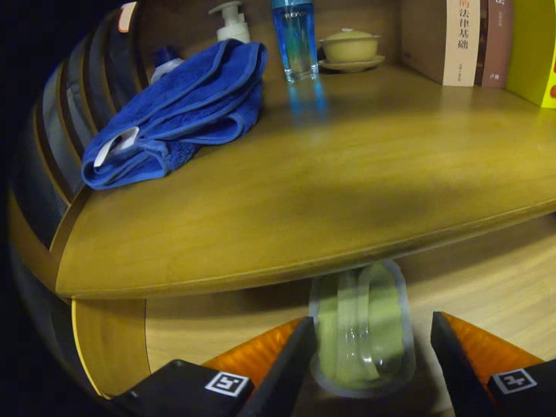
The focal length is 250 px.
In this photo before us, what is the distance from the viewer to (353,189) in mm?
113

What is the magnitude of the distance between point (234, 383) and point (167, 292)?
2.30 inches

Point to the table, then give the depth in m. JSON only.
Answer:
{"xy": [349, 188], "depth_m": 0.114}

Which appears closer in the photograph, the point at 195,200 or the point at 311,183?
the point at 311,183

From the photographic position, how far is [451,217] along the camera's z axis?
0.083 meters

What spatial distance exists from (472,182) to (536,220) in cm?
18.2

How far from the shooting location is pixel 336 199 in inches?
4.36

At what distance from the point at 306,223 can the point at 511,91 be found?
0.969 ft

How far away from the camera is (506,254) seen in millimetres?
152

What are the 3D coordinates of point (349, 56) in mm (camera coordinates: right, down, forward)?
(67, -220, 255)

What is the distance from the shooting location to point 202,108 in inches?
6.59

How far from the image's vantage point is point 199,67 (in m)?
0.180

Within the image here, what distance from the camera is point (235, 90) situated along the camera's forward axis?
0.563 feet

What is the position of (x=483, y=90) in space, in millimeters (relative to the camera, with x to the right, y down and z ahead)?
(199, -155, 175)

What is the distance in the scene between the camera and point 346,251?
90 millimetres

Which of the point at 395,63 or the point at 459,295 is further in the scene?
the point at 395,63

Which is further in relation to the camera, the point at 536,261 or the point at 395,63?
the point at 395,63

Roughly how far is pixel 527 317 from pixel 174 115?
13.16 inches
